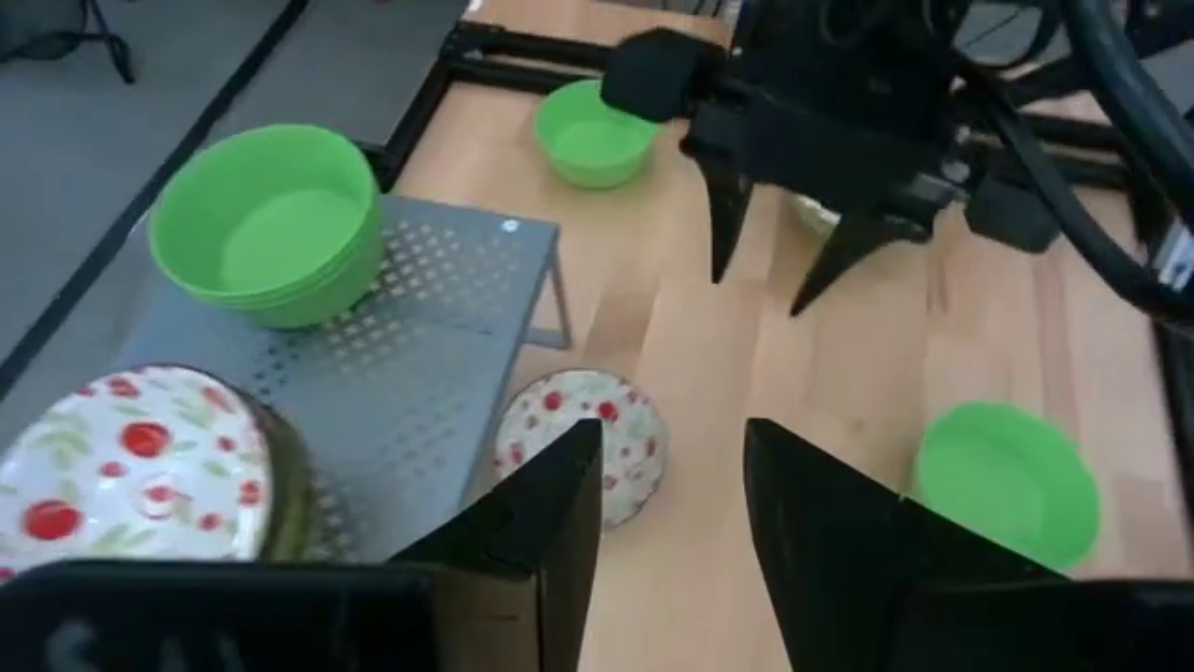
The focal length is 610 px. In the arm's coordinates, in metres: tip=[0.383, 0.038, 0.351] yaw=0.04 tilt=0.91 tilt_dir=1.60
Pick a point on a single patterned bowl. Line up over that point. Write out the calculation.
Single patterned bowl: at (631, 448)
Spot straight below the gripper: (612, 650)
Gap right in the picture ≈ 0.015 m
Gap up in the picture ≈ 0.138 m
Picture right, in the arm's axes = (cos(yaw), sin(yaw)) = (cos(0.04), sin(0.04)) = (0.999, 0.040)
Picture up, in the arm's axes = (-sin(yaw), cos(yaw)) = (-0.040, 0.999)
Move = gap right × picture right + gap up × picture up = 0.015 × (0.999, 0.040) + 0.138 × (-0.040, 0.999) = (0.009, 0.138) m
Target = tip + move = (0.383, 0.038) + (0.009, 0.138) = (0.392, 0.176) m
Length of the move = √(0.009² + 0.138²) = 0.138 m
Lined up before the move (within 0.02 m)? 0.138 ≥ 0.02, so no
